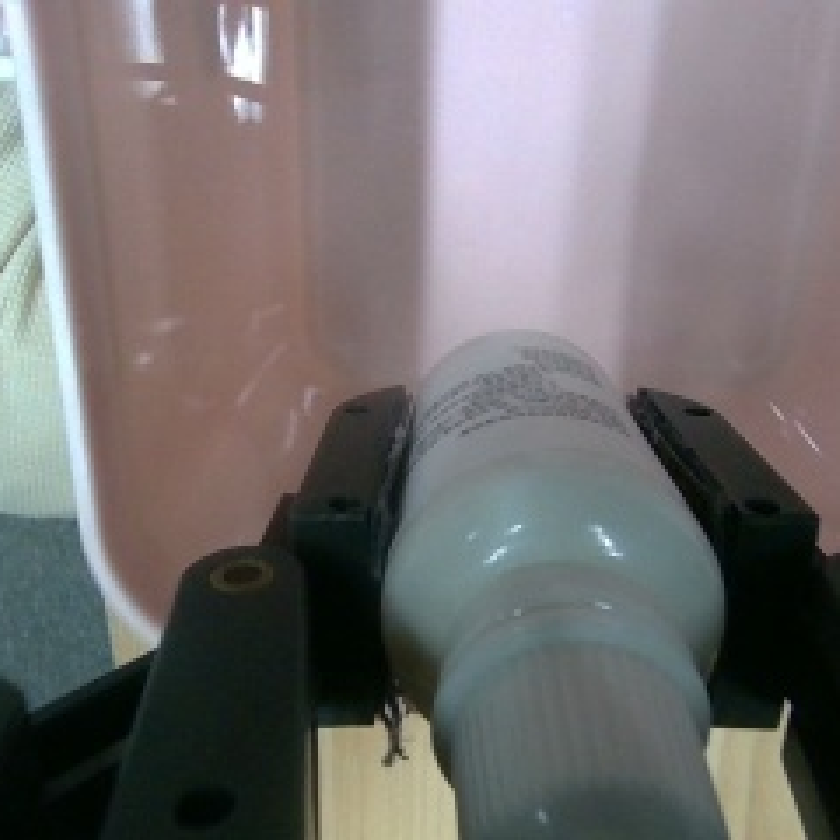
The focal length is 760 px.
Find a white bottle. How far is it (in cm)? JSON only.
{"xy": [554, 586], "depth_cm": 6.4}
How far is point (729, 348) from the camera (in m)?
0.224
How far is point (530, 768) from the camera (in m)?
0.053
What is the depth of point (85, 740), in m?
0.067
